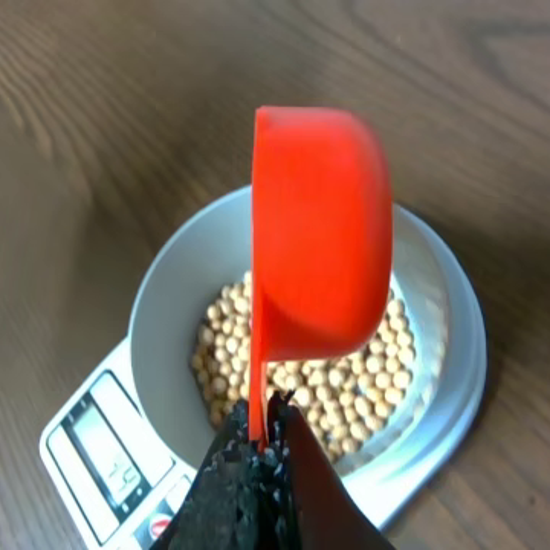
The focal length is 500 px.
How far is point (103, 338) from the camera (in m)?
0.30
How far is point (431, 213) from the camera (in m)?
0.27
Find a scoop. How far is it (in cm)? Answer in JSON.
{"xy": [323, 197], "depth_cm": 9.6}
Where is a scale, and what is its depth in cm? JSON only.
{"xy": [122, 478], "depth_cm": 24.1}
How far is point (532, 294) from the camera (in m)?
0.23
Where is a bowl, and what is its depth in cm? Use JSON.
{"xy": [200, 262], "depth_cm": 21.7}
